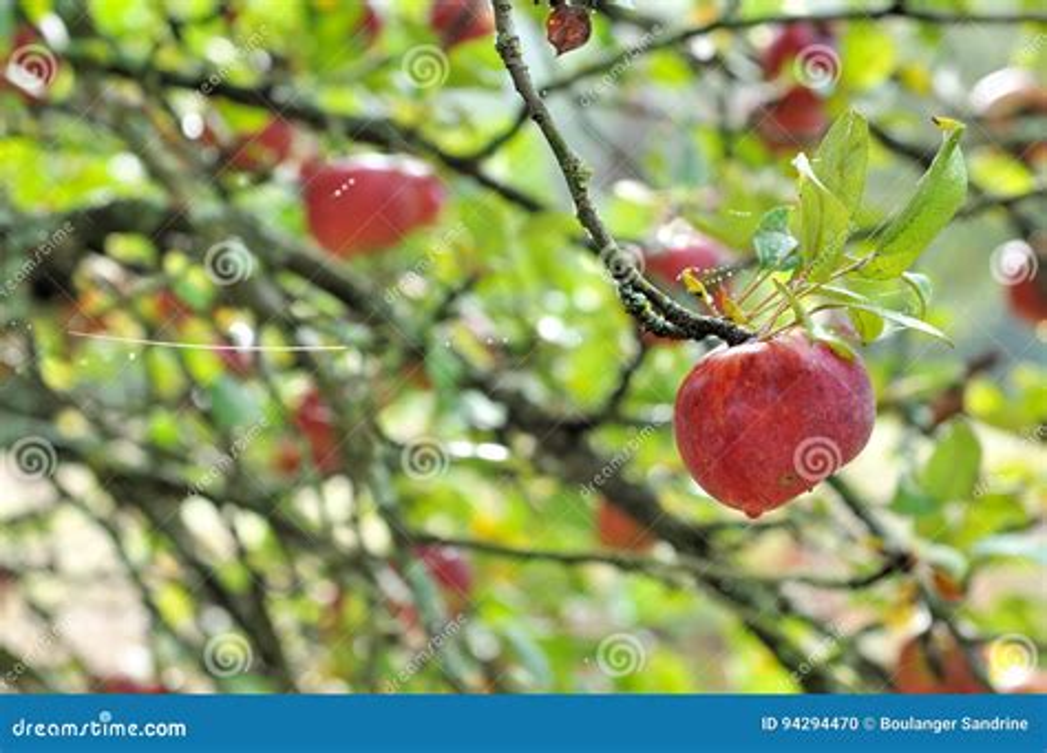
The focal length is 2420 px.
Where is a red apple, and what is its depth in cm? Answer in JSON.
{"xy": [771, 420], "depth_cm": 84.9}
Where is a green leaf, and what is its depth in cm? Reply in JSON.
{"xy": [924, 210], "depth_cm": 82.0}
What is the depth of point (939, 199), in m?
0.820
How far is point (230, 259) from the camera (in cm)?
126.8
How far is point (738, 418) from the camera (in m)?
0.842
